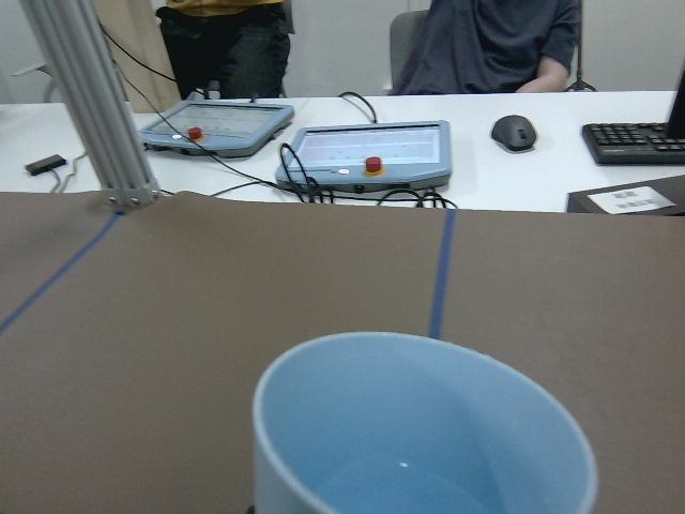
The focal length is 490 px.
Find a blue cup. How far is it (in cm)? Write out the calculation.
Pixel: (519, 452)
Edges: (254, 422), (575, 422)
Apparent span = 575 − 254 = 321 px
Real span ≈ 10.6 cm
Distance from the camera = focal length × real span ÷ apparent span = 490 × 10.6 ÷ 321 = 16.2 cm
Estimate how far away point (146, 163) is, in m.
0.63
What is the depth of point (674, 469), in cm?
29.2
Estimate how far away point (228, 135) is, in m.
0.94
